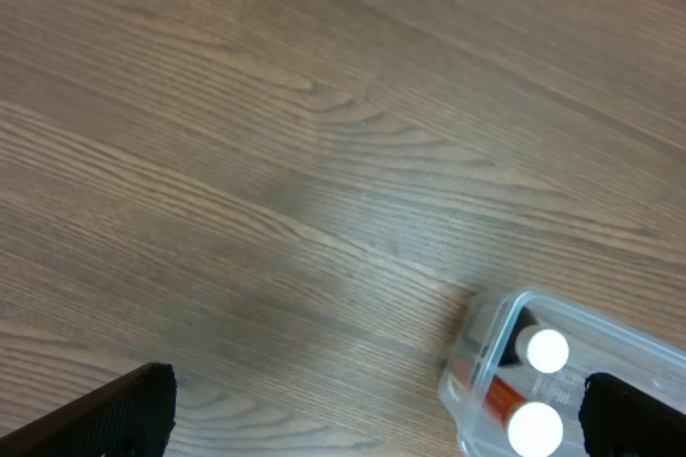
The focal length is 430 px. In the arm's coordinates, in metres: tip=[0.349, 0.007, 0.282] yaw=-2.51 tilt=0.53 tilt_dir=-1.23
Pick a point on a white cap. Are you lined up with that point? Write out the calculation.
White cap: at (534, 426)
Where the gripper would land: (321, 289)
Gap right in the image ≈ 0.127 m
Gap up in the image ≈ -0.075 m
Image right, in the arm's axes = (cos(yaw), sin(yaw)) = (cos(-2.51), sin(-2.51)) = (-0.807, -0.590)
Image up, in the arm's axes = (-sin(yaw), cos(yaw)) = (0.590, -0.807)
Move = gap right × image right + gap up × image up = 0.127 × (-0.807, -0.590) + (-0.075) × (0.590, -0.807) = (-0.147, -0.014) m
New position = tip + move = (0.349, 0.007) + (-0.147, -0.014) = (0.202, -0.007) m
Length of the move = √((-0.147)² + (-0.014)²) = 0.148 m
Lined up (within 0.02 m)? 0.148 ≥ 0.02, so no
